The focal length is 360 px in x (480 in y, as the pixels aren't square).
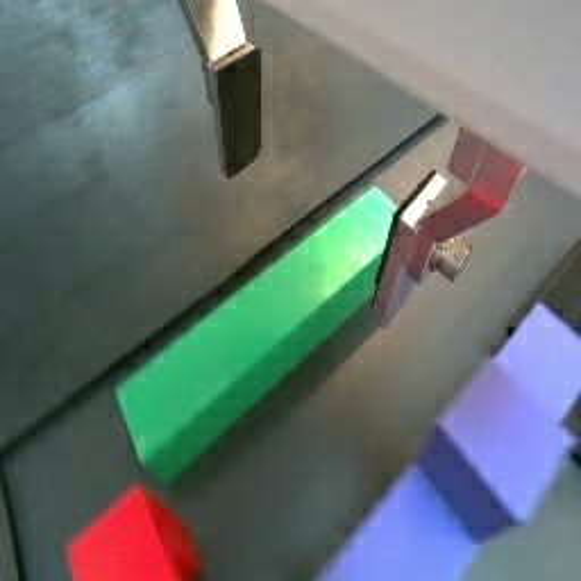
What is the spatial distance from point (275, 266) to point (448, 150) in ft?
0.672

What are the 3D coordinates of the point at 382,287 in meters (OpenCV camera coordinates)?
(0.036, -0.002, 0.131)

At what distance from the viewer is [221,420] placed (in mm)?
211

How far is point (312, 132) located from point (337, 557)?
0.225 meters

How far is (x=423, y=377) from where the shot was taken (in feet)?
0.757

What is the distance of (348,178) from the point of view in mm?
302

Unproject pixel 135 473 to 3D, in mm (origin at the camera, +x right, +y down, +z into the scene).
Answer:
(-89, 81, 212)

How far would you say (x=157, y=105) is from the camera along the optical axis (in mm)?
241

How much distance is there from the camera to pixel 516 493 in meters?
0.106

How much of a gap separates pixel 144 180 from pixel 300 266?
115 millimetres

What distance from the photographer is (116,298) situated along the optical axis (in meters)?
0.235

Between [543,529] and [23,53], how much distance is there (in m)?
0.358

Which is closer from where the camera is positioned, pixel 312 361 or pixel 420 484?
pixel 420 484

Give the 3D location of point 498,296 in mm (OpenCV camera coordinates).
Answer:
(155, 2, 255)

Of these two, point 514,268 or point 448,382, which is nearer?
point 448,382

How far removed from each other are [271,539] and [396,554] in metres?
0.086

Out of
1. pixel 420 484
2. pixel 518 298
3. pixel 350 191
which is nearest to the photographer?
pixel 420 484

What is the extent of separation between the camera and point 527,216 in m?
0.288

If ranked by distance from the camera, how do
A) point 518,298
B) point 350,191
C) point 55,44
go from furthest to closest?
point 350,191 → point 518,298 → point 55,44

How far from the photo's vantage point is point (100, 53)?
22.6cm

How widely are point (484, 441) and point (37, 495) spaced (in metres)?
0.238

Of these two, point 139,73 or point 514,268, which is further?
point 514,268

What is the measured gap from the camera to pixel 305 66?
28.0cm
